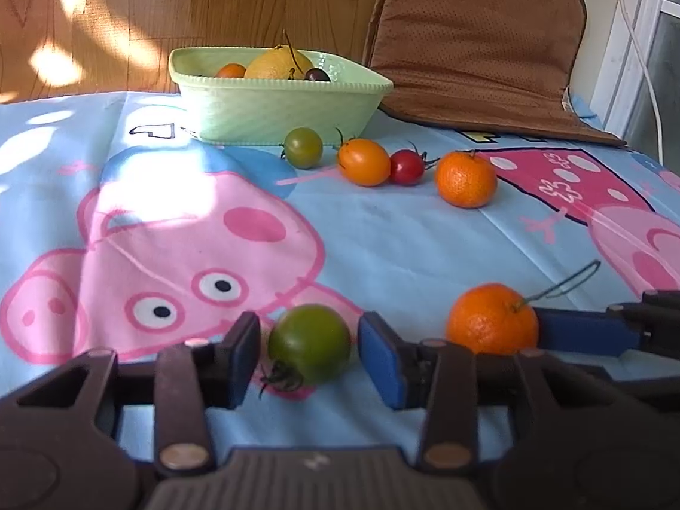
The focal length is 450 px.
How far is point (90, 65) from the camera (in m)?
0.44
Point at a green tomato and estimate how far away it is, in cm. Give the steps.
Pixel: (303, 144)
Opposite edges: (303, 127), (303, 168)
Span in pixels = 168 - 127 = 41 px
True span ≈ 2.8 cm
Distance from the camera = focal length · true span / span in pixels = 450 · 2.8 / 41 = 30.7 cm
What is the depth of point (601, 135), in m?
0.50
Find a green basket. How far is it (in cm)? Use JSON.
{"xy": [243, 112], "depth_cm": 31.0}
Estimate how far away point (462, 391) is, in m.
0.08
